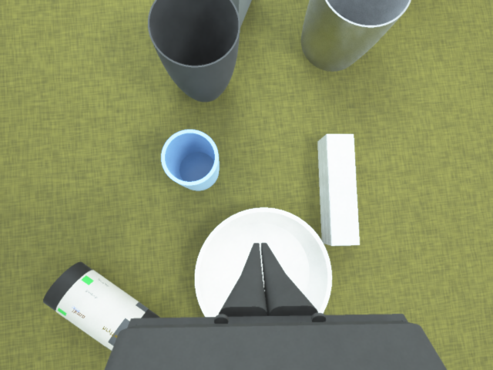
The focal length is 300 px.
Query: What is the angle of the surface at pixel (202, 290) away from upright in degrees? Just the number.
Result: 20
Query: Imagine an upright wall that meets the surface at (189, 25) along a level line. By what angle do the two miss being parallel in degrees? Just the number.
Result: 6
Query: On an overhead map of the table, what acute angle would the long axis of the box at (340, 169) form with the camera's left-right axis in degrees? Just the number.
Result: 89
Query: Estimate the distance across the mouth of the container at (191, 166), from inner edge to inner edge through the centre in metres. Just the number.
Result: 0.044
